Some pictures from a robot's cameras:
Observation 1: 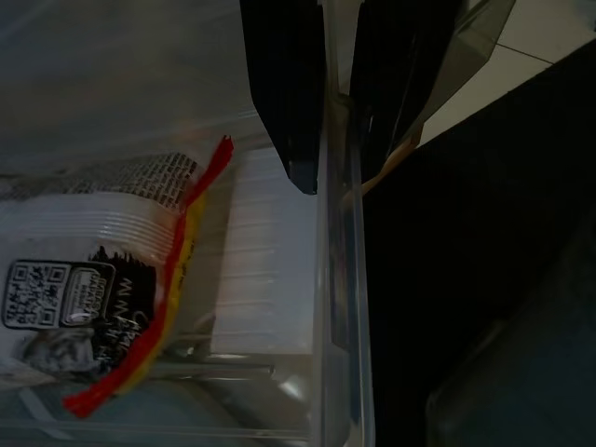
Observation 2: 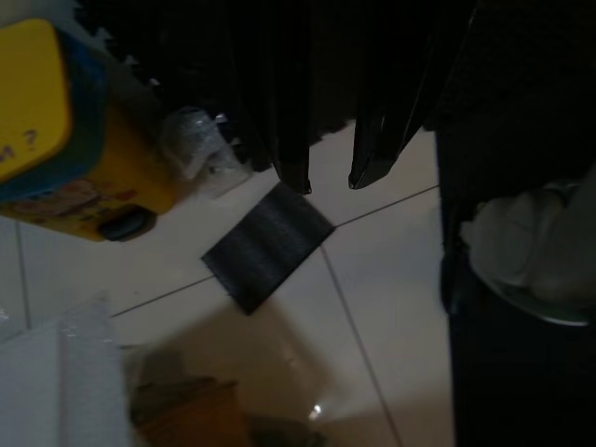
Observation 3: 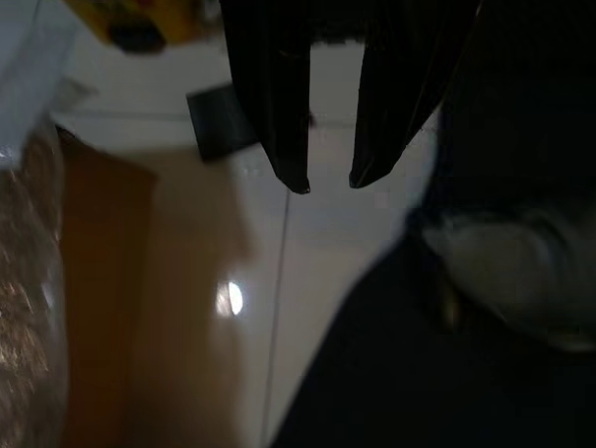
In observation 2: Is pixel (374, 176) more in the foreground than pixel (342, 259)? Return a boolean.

True

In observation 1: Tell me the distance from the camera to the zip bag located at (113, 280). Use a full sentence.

By my estimate, the zip bag located at (113, 280) is 4.1 inches from the camera.

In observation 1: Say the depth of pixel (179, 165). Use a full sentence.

From the lens, pixel (179, 165) is about 5.4 inches away.

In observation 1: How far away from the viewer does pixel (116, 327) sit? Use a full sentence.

The range from the camera to pixel (116, 327) is 4.2 inches.

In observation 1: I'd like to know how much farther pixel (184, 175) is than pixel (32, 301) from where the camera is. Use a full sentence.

Pixel (184, 175) is more remote from the camera than pixel (32, 301) by 1.1 inches.

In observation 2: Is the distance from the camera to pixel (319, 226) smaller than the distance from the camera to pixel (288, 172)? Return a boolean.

False

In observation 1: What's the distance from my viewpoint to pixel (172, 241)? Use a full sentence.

The picture puts pixel (172, 241) at a depth of 4.7 inches.

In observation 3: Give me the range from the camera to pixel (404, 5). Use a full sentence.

The camera is separated from pixel (404, 5) by 2.6 inches.

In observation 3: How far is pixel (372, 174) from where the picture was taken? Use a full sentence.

The picture puts pixel (372, 174) at a depth of 4.0 inches.

